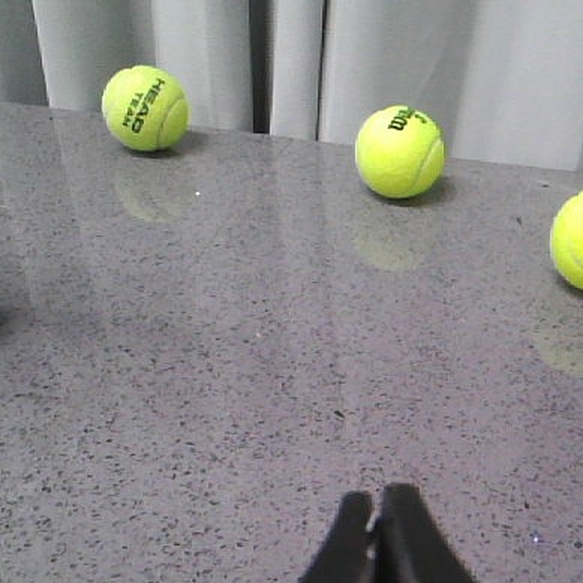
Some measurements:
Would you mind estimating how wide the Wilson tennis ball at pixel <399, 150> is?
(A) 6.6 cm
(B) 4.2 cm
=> (A) 6.6 cm
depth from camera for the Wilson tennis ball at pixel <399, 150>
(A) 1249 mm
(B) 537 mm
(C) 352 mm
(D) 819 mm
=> (B) 537 mm
